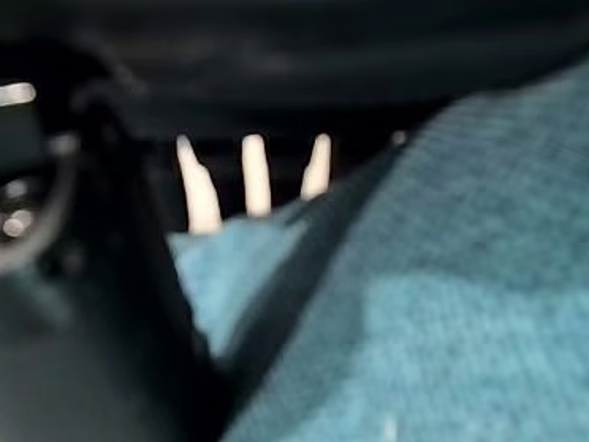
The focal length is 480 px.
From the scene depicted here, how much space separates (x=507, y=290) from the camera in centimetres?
6.9

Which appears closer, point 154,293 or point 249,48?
point 249,48

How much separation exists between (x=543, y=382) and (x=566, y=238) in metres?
0.019

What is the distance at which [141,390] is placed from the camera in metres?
0.080

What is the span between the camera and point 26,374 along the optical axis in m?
0.074

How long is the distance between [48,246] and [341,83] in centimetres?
4.6

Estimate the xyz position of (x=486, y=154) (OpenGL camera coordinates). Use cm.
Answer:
(3.0, 1.0, -7.5)

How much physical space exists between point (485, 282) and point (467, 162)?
0.019 m

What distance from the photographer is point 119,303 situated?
7.4cm

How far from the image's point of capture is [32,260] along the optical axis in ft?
0.210

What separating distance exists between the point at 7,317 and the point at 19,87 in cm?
3.2

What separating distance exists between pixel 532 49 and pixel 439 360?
1.78 inches

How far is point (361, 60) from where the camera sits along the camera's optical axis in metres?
0.062

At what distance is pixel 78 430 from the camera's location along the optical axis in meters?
0.081

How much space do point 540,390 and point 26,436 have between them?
0.082m

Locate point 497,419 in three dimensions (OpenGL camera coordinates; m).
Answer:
(0.029, -0.028, -0.068)

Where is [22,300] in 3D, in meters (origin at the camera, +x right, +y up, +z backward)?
(-0.038, -0.011, -0.066)

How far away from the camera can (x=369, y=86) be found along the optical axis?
0.067m

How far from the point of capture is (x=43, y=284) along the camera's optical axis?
0.216 ft
